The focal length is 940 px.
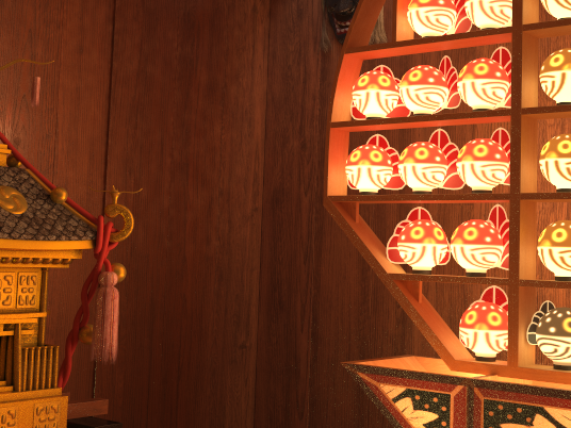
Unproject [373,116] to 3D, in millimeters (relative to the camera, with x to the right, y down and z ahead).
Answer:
(258, -286, 2750)

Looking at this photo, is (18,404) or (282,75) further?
(282,75)

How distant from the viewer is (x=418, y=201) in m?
2.65

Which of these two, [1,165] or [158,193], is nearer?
[1,165]

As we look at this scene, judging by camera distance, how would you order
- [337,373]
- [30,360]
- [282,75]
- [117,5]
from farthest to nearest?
[282,75], [337,373], [117,5], [30,360]

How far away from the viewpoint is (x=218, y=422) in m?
3.59

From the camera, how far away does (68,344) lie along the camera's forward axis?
8.17 ft

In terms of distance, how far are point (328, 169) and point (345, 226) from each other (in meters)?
0.18

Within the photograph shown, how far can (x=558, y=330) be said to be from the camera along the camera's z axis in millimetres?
2321

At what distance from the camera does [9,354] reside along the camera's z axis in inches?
92.0

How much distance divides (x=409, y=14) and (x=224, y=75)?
1.12m

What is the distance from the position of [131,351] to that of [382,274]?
3.41 ft

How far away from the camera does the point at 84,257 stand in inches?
122

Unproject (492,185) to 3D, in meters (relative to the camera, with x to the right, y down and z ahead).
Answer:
(0.55, -0.08, 2.52)

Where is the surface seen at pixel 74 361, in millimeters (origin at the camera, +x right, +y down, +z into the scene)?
(-680, 473, 3062)

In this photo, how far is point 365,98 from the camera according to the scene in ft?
8.93

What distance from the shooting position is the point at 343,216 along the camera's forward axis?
2761mm

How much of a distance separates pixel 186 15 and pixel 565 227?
5.61 feet

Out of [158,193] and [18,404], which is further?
[158,193]

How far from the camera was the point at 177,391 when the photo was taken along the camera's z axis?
3.42 metres

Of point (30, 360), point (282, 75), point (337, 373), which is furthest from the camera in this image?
point (282, 75)

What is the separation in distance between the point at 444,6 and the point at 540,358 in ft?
3.84

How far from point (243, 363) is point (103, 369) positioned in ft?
2.32
